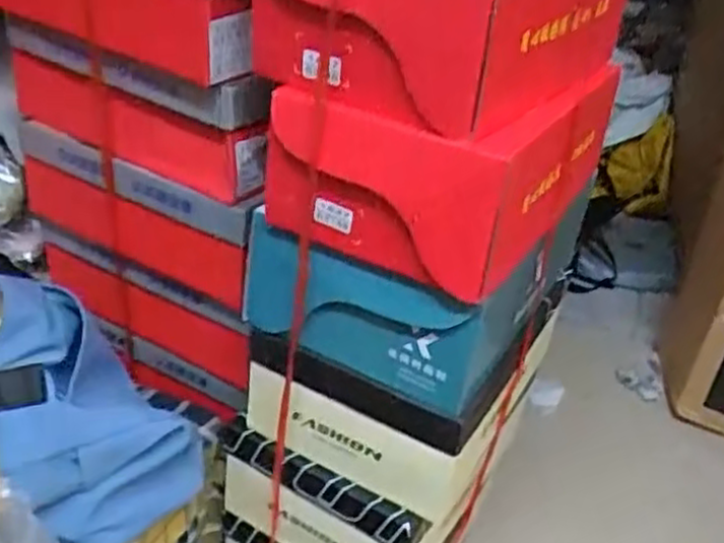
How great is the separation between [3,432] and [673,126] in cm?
172.0

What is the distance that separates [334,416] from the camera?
68.8 centimetres

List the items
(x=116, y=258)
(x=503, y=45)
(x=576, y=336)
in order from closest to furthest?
(x=503, y=45)
(x=116, y=258)
(x=576, y=336)

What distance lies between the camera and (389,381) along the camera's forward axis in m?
0.64

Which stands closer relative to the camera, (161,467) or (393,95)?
(393,95)

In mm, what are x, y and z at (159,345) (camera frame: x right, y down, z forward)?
(-227, 83, 875)

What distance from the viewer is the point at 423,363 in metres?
0.62

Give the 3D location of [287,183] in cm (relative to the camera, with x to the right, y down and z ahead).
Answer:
(-5.7, -6.8, 60.3)

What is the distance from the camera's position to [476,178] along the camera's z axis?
1.709ft

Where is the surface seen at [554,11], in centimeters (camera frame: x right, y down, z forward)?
(13.6, -18.4, 55.1)

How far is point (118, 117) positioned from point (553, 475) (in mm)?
1108

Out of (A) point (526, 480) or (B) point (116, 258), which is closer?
(B) point (116, 258)

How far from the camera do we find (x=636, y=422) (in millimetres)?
1433

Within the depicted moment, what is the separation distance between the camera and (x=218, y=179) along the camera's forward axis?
706mm

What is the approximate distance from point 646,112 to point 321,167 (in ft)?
5.09

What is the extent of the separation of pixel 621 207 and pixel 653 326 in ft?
0.97

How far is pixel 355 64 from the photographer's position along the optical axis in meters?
0.53

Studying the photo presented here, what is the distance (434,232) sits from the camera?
549mm

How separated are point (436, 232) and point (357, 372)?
162 millimetres

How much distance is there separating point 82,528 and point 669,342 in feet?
4.07

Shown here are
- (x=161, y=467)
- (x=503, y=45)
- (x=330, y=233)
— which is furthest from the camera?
(x=161, y=467)

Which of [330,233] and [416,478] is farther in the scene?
[416,478]

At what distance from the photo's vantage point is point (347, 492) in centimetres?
70.5
